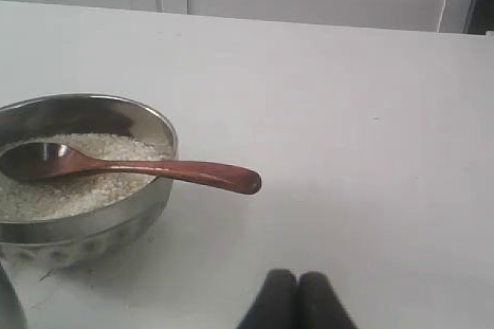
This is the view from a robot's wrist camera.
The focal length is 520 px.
Q: How far am I from the spoon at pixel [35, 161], measured at the fingertips (m)? Just the number.
A: 0.276
